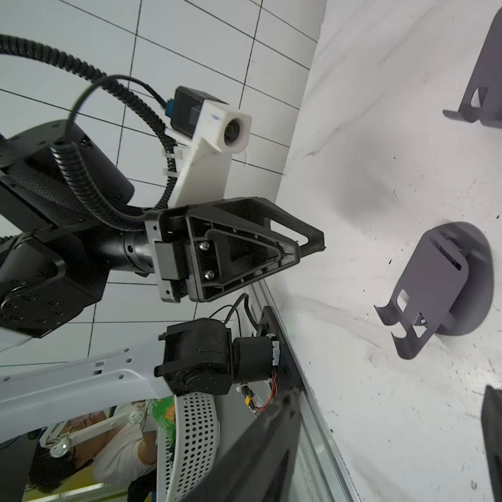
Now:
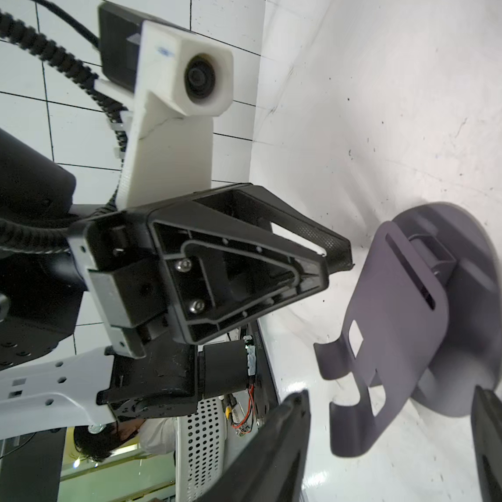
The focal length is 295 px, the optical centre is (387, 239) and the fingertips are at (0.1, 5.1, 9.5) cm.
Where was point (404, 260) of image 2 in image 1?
[441, 248]
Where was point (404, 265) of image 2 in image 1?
[441, 251]
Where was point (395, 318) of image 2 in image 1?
[434, 279]
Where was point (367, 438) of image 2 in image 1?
[414, 350]
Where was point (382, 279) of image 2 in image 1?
[426, 260]
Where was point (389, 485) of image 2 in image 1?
[418, 395]
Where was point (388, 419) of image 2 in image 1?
[426, 339]
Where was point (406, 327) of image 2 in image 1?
[441, 284]
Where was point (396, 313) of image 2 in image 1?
[435, 277]
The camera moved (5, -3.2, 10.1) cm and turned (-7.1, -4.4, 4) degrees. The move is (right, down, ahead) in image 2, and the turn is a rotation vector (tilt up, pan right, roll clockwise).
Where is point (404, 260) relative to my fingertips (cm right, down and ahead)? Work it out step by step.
Match in image 1: (441, 248)
Lens distortion: small
Corrected for the turn = (441, 248) rotated by (7.1, 4.4, -4) degrees = (464, 207)
Disparity in x = 464 - 404 = 60 px
Pixels from centre = 464 - 387 = 77 px
Depth = (focal length × move right - pixels from centre × move ahead) / disparity = (295 × 5 - 77 × 10.1) / 60 = (1475 - 777.7) / 60 = 697.3 / 60 = 11.6 cm
Right of the camera = (x - centre x) × depth / focal length = (404 - 387) × 11.6 / 295 = 0.7 cm
Down from the camera = (y - centre y) × depth / focal length = (260 - 239) × 11.6 / 295 = 0.8 cm
Offset = (right, down, depth) - fingertips = (0.7, 0.8, 11.6) - (0.1, 5.1, 9.5) = (0.6, -4.3, 2.1) cm
Between the fingers? no
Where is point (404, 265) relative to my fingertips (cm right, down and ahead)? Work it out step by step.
Match in image 1: (441, 251)
Lens distortion: small
Corrected for the turn = (441, 251) rotated by (7.1, 4.4, -4) degrees = (464, 210)
Disparity in x = 464 - 404 = 60 px
Pixels from centre = 464 - 387 = 77 px
Depth = (focal length × move right - pixels from centre × move ahead) / disparity = (295 × 5 - 77 × 10.1) / 60 = (1475 - 777.7) / 60 = 697.3 / 60 = 11.6 cm
Right of the camera = (x - centre x) × depth / focal length = (404 - 387) × 11.6 / 295 = 0.7 cm
Down from the camera = (y - centre y) × depth / focal length = (265 - 239) × 11.6 / 295 = 1.0 cm
Offset = (right, down, depth) - fingertips = (0.7, 1.0, 11.6) - (0.1, 5.1, 9.5) = (0.6, -4.1, 2.1) cm
Between the fingers? no
